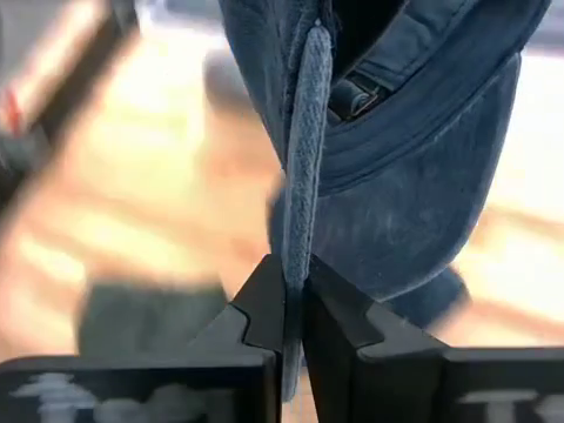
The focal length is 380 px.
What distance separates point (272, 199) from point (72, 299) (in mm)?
275

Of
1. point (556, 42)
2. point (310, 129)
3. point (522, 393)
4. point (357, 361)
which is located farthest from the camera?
point (556, 42)

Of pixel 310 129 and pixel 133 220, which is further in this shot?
pixel 133 220

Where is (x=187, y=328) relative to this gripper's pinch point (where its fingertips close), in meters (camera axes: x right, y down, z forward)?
(-0.094, 0.093, 0.248)

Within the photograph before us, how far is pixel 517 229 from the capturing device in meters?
0.385

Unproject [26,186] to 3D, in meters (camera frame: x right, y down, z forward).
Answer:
(-0.387, -0.038, 0.554)

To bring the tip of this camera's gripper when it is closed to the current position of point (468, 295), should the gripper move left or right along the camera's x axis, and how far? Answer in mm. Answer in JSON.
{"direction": "right", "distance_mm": 170}

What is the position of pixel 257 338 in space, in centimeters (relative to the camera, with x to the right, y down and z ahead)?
(-0.4, 2.1, 6.2)

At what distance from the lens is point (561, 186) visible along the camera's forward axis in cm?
39.4

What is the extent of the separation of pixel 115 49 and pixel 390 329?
0.719 m

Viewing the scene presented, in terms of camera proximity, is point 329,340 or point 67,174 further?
point 67,174

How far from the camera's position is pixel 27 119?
0.611 metres

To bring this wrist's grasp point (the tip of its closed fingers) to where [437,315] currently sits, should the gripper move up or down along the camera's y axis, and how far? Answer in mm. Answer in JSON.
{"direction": "down", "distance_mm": 75}

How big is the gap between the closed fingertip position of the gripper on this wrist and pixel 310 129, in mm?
46

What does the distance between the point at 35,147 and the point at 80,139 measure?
0.209 ft

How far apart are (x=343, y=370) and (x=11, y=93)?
813 mm

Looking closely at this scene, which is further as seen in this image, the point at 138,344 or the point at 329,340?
the point at 138,344

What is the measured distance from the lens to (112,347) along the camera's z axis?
36.2 cm

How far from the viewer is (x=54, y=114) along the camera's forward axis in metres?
0.598

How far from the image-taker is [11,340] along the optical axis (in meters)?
0.447

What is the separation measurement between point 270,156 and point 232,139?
6.5 centimetres

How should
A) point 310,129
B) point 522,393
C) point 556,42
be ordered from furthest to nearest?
point 556,42 → point 310,129 → point 522,393

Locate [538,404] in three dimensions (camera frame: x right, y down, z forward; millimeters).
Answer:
(24, 18, 37)

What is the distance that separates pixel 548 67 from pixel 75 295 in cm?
62.2

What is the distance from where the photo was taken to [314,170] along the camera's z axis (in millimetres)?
83

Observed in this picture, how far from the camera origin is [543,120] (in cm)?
42.8

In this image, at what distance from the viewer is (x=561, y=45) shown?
458 millimetres
